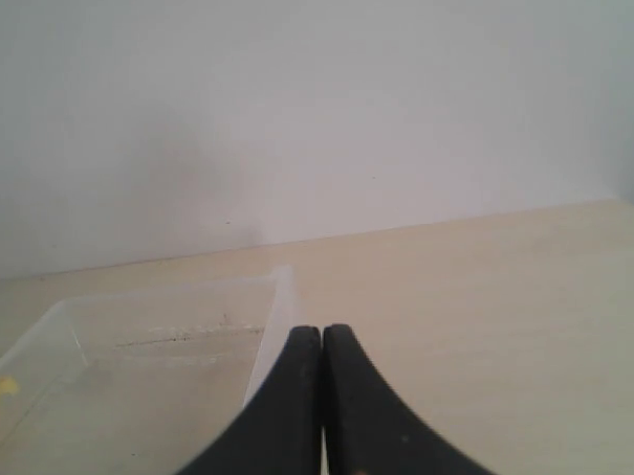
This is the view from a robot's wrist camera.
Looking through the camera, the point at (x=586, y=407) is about 37 centimeters away.
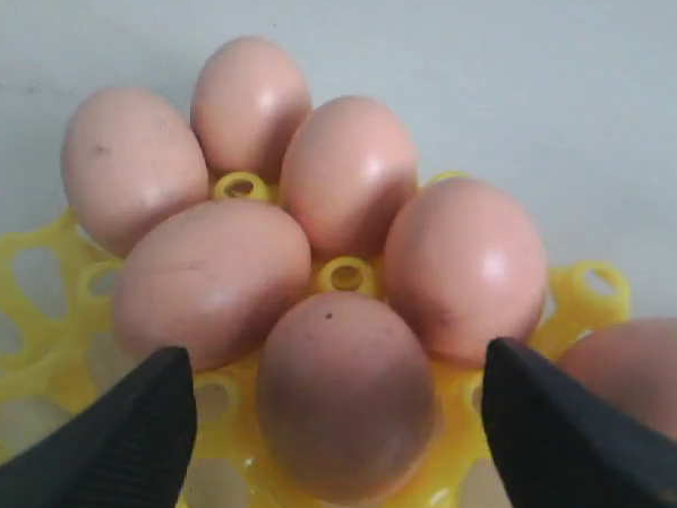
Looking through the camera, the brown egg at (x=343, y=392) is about 11 centimeters away.
